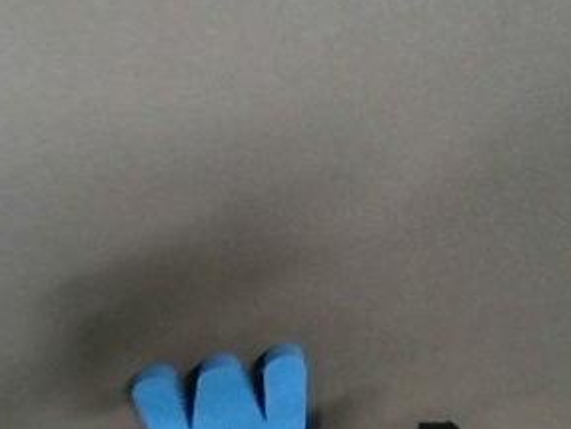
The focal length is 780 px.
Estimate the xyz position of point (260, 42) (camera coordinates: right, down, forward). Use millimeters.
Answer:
(-6, -37, 165)

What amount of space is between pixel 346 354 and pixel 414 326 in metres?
0.02

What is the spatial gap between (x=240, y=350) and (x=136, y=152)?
0.171 ft

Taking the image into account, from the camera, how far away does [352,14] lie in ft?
0.54

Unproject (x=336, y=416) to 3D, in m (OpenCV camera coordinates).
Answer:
(0.012, 0.047, 0.187)

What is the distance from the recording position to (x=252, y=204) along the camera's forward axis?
17.4 centimetres

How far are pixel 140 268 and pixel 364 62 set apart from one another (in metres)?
0.07

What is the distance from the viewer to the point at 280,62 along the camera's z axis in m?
0.17

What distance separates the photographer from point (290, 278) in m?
0.18

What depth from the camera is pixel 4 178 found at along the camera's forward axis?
17.1 centimetres

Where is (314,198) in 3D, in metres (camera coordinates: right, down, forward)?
(0.006, -0.004, 0.174)

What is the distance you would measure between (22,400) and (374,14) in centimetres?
12.1

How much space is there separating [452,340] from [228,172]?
65mm

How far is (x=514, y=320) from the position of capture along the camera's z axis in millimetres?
183

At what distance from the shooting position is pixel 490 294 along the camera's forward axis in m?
0.18

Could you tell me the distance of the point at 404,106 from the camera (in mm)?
170

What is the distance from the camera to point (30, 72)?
0.542ft

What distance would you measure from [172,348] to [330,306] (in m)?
0.04
